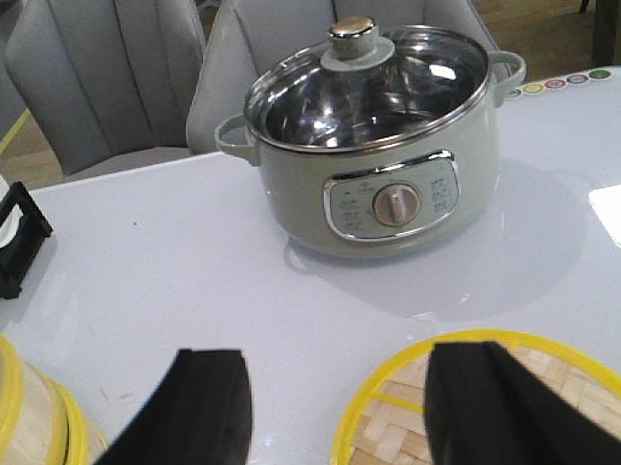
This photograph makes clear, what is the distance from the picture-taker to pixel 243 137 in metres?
0.610

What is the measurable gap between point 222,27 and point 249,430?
89.5cm

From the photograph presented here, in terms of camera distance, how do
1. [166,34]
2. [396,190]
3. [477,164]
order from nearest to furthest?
[396,190] < [477,164] < [166,34]

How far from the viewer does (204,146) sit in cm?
88.6

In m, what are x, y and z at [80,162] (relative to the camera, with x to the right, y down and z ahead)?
(-0.592, -0.181, 1.552)

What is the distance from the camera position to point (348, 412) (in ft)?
1.460

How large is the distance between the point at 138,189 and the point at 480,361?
0.752 m

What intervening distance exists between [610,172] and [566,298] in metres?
0.189

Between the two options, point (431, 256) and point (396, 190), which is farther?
point (431, 256)

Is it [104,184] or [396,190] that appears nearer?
[396,190]

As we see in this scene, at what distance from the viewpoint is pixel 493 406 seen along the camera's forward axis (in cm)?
9.0

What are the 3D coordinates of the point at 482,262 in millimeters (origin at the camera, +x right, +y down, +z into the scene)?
(162, 28, 558)

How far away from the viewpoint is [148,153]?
61.01 inches

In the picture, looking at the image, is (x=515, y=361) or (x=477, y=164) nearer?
(x=515, y=361)

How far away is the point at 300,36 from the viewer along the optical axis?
0.937 meters

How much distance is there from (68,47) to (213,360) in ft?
4.992

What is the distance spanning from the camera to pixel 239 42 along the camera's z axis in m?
0.921

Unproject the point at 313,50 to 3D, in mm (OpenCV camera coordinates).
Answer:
(3, -193, 630)

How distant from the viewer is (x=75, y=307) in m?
0.642

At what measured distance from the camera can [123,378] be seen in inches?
21.58

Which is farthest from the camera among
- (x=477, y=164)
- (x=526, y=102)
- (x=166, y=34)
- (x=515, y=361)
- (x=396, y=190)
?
(x=166, y=34)

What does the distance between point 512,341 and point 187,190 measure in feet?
1.541

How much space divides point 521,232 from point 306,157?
0.229 metres
